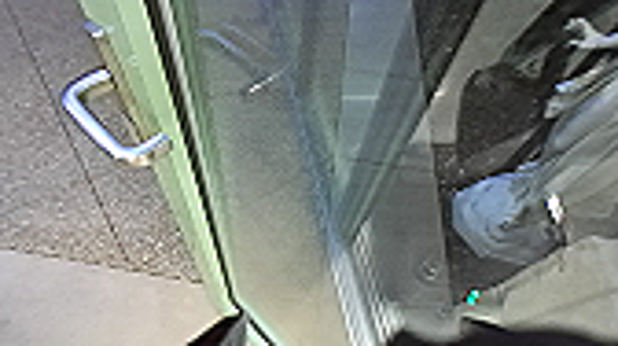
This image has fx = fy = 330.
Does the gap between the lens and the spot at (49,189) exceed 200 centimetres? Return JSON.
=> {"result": false}
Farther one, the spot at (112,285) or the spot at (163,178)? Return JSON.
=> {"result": "spot at (112,285)"}
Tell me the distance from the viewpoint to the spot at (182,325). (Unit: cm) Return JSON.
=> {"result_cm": 107.7}
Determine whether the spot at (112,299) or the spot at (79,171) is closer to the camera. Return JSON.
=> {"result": "spot at (112,299)"}
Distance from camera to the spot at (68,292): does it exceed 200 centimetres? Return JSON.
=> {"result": false}
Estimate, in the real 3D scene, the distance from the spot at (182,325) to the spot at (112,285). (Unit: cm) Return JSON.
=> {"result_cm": 29.0}
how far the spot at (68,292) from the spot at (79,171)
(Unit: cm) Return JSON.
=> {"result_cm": 47.8}
